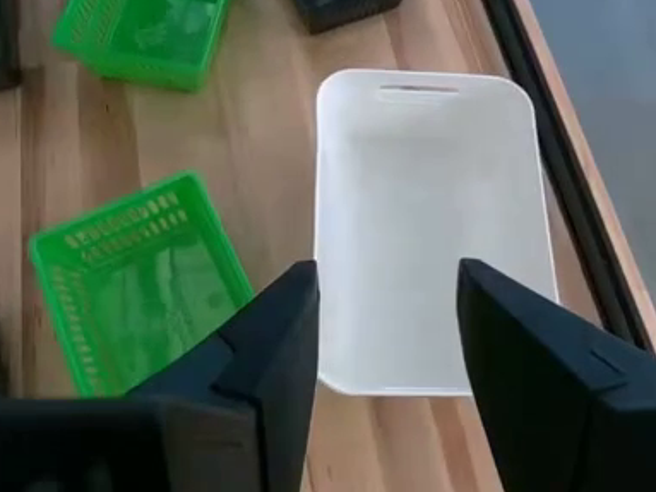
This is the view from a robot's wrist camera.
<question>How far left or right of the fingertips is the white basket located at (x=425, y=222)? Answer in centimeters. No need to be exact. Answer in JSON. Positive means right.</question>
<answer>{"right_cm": 5}</answer>
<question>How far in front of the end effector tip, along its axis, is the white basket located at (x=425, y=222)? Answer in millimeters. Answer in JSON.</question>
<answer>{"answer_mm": 294}</answer>
